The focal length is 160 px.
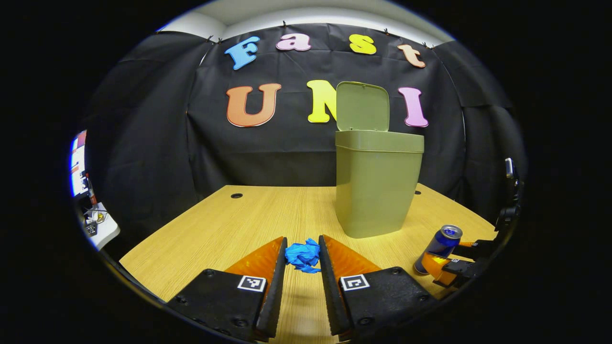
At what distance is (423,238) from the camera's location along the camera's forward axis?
26.7 centimetres

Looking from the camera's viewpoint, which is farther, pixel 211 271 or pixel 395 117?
pixel 395 117

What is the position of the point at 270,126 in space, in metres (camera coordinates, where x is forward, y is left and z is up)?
(0.708, 0.166, 0.281)

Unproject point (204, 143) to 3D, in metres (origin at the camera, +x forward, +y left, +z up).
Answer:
(0.685, 0.544, 0.205)

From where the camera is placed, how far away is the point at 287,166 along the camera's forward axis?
0.759 metres

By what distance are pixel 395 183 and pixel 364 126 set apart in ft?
0.763

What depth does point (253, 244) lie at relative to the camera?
0.303 m

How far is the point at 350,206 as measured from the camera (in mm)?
312

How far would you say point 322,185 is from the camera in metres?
0.792

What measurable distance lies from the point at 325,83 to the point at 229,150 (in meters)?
0.641

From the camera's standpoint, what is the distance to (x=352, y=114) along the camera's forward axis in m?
0.402

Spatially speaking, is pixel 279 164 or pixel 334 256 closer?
pixel 334 256

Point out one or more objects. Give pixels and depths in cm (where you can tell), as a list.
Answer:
- blue-and-silver pop can (439, 248)
- crumpled blue paper ball (303, 256): 11.3 cm
- olive-green plastic desktop bin (377, 186): 28.3 cm
- pale wood-grain tabletop (229, 224): 37.1 cm

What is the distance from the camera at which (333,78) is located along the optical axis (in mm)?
650

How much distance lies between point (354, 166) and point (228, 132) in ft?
2.210

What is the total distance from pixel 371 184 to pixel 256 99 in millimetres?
716

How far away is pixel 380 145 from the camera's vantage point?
25.6 centimetres

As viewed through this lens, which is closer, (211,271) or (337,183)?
(211,271)
